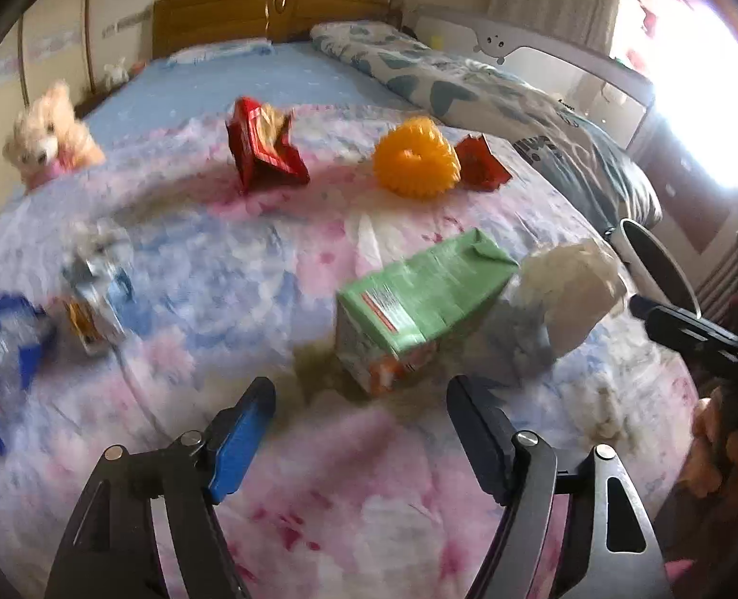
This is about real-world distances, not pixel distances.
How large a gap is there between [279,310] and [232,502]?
9.8 cm

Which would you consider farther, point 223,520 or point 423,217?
point 423,217

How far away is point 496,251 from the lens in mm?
133

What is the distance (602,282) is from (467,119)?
569mm

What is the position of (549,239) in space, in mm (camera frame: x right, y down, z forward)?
(168, -56, 234)

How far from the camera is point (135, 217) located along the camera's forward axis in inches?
6.96

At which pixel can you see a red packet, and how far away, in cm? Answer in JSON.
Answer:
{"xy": [263, 145], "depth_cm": 19.6}

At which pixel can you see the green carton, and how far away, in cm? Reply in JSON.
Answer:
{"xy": [423, 303], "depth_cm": 10.9}

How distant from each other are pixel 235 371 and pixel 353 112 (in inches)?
23.99

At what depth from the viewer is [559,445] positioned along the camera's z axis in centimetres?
12.4

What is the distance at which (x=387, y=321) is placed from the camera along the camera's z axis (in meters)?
0.101

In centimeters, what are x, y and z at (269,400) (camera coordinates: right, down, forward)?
(-3.7, 3.8, 10.2)

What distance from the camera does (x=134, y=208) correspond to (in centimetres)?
18.3

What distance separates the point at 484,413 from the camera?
0.082 metres

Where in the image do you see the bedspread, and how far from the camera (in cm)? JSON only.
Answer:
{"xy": [373, 516], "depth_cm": 9.7}

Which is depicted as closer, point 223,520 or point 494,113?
point 223,520

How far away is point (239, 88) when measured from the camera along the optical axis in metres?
0.648

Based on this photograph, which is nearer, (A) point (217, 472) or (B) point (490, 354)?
(A) point (217, 472)

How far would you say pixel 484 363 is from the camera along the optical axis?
0.149m

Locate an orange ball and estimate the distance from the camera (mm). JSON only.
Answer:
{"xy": [416, 160], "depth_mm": 199}

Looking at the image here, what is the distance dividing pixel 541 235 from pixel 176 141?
54.9 cm
